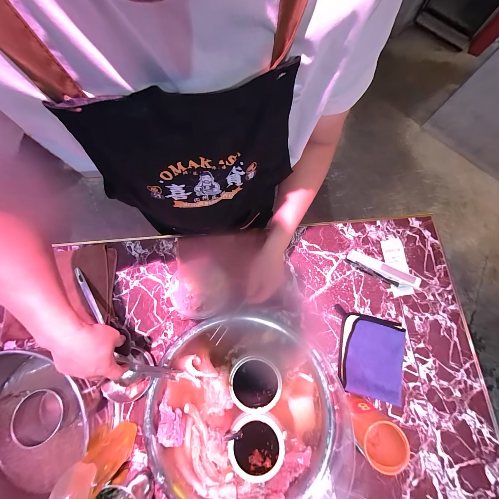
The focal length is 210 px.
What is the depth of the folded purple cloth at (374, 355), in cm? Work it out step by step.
Endpoints: (336, 305), (400, 406)
Real size ≈ 29.9 cm
Apparent size = √((400 − 336)² + (406 − 305)²) = 120 px
Depth = focal length × real size / apparent size = 210 × 29.9 / 120 = 52.3 cm
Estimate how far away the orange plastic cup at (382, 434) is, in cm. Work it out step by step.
Endpoints: (347, 394), (403, 470)
Real size ≈ 20.1 cm
Apparent size = √((403 − 347)² + (470 − 394)²) = 94 px
Depth = focal length × real size / apparent size = 210 × 20.1 / 94 = 44.9 cm
